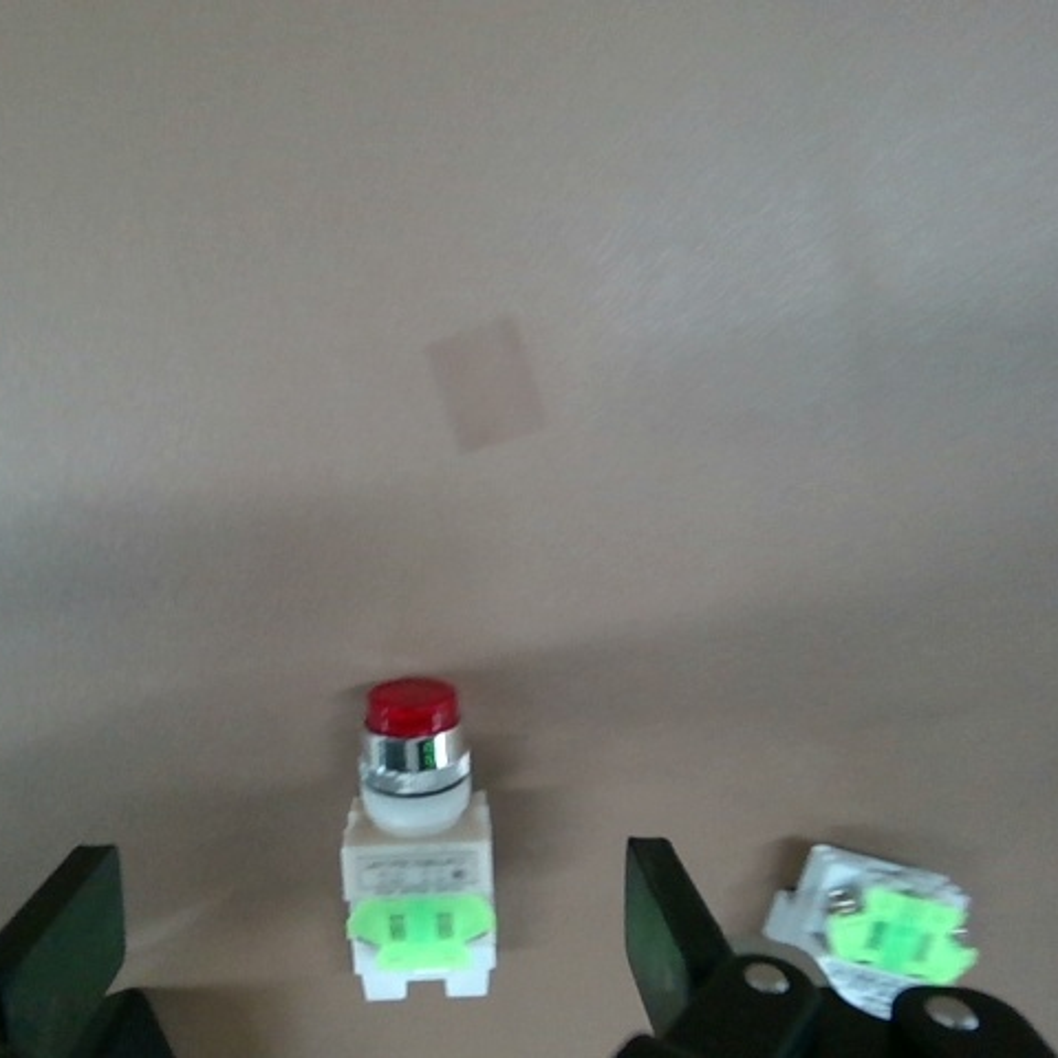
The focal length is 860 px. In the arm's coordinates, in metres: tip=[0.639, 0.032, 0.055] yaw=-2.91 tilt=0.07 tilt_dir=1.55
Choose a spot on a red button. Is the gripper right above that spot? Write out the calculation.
Red button: pixel (422, 851)
Where the gripper would land: (392, 770)
Error right in the picture ≈ 0.007 m
Error up in the picture ≈ -0.020 m
Picture right, in the arm's axes = (cos(yaw), sin(yaw)) = (cos(-2.91), sin(-2.91)) = (-0.973, -0.230)
Picture up, in the arm's axes = (-sin(yaw), cos(yaw)) = (0.230, -0.973)
Move = error right * picture right + error up * picture up = 0.007 * (-0.973, -0.230) + (-0.020) * (0.230, -0.973) = (-0.011, 0.018) m
Goal = tip + move = (0.639, 0.032) + (-0.011, 0.018) = (0.628, 0.050) m
Distance to move = sqrt((-0.011)^2 + 0.018^2) = 0.021 m
Lined up (within 0.02 m)? 0.021 >= 0.02, so no
